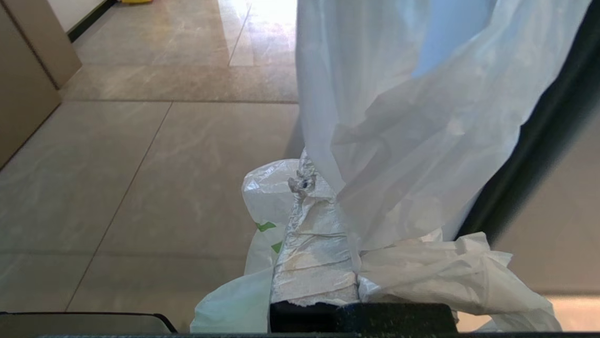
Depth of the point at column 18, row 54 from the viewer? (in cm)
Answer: Around 107.6 centimetres.
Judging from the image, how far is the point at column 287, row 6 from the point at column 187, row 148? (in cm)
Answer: That's roughly 115.2 centimetres.
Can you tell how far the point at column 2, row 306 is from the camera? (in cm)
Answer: Around 76.5 centimetres.
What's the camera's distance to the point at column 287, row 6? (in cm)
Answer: About 183.8 centimetres from the camera.
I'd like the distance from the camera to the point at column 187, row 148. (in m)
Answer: I'd say 1.080 metres.
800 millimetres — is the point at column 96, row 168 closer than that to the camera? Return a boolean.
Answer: False
